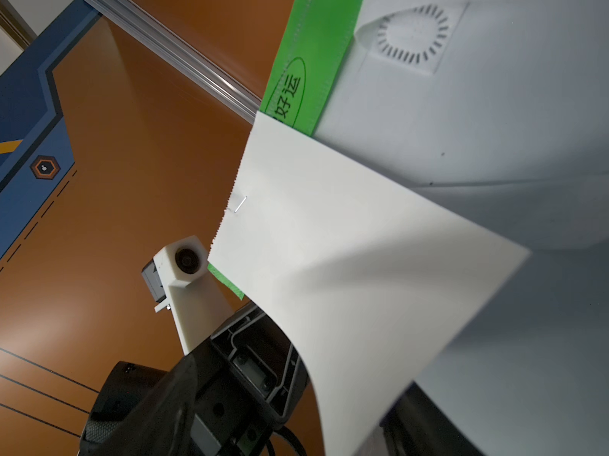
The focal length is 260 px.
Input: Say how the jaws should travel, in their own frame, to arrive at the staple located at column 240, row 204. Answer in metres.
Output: It's 0.026 m left, 0.033 m up and 0.068 m forward in the gripper's frame.
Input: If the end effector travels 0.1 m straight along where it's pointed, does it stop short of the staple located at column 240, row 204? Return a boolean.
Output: false
